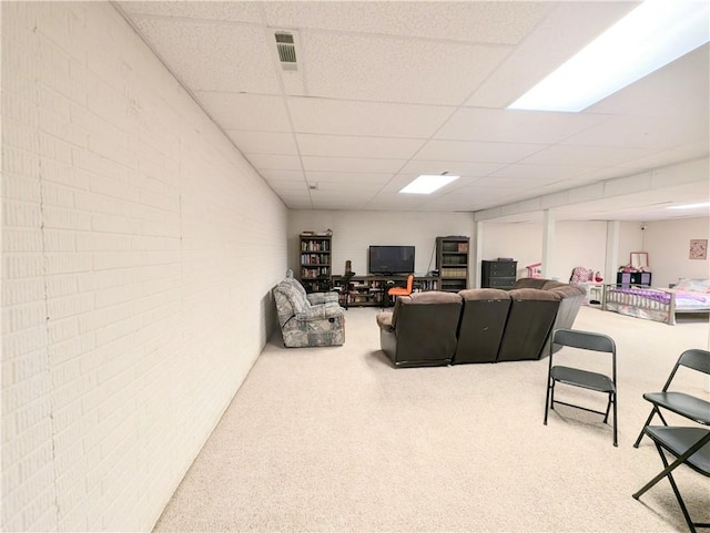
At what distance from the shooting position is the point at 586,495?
1.59 metres

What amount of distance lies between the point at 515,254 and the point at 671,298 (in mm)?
2967

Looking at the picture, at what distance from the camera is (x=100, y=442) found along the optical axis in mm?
1060

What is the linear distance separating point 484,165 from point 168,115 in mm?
3028

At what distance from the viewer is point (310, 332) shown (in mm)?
3820

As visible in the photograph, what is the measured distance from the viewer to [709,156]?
278cm

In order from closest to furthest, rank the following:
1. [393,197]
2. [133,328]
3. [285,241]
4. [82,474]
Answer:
1. [82,474]
2. [133,328]
3. [393,197]
4. [285,241]

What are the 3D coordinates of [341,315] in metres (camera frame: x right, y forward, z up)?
(-0.20, 3.87, -0.69)

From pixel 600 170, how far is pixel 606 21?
2.86 meters

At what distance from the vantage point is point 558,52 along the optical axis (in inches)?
52.2

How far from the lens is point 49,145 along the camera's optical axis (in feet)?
2.82

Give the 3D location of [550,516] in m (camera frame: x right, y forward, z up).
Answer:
(1.05, 1.47, -1.34)

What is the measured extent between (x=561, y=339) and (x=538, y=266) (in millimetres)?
5758

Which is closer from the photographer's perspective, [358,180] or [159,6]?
[159,6]

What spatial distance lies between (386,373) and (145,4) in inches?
127

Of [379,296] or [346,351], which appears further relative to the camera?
[379,296]

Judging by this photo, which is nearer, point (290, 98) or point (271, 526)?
point (271, 526)

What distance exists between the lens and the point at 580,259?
769 cm

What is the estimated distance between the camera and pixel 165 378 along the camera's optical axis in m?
1.49

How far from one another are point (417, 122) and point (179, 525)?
2851 millimetres

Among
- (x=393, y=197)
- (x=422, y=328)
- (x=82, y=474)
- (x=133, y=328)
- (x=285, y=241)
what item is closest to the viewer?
(x=82, y=474)

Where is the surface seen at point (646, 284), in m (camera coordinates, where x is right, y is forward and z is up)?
(8.11, 7.64, -0.49)

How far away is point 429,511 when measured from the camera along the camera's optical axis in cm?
148
